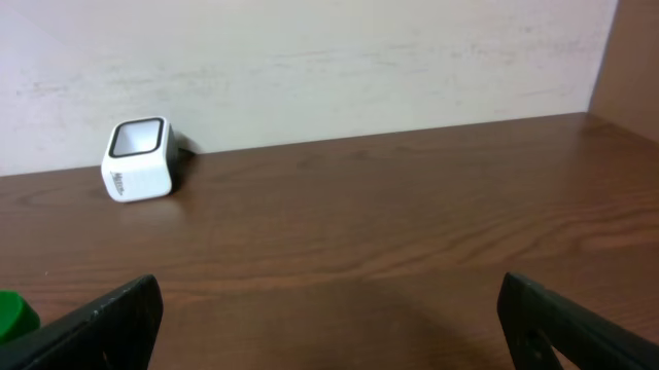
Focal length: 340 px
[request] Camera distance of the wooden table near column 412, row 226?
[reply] It's roughly 36.9 cm from the lens.
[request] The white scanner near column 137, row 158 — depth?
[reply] The camera is 44.8 cm from the white scanner near column 137, row 158.
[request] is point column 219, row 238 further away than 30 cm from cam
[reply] yes
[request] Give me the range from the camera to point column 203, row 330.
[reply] It's 28.1 cm away.
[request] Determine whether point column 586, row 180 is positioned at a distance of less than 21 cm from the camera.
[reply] no
